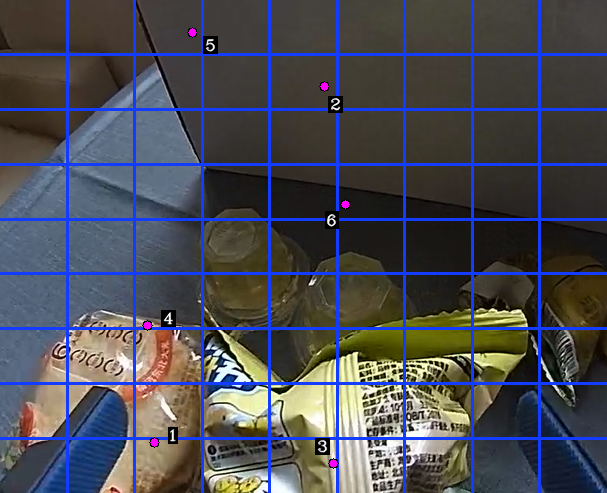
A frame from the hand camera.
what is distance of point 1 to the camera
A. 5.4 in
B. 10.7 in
A
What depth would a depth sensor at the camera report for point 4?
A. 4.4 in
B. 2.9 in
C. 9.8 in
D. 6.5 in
D
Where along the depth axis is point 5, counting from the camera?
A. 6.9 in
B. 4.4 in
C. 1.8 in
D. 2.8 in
A
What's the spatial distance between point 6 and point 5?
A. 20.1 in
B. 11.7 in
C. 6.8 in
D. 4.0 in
D
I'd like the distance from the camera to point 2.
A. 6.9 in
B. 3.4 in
A
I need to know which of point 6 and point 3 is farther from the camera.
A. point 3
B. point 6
B
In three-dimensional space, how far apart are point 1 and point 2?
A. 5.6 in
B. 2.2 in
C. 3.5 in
A
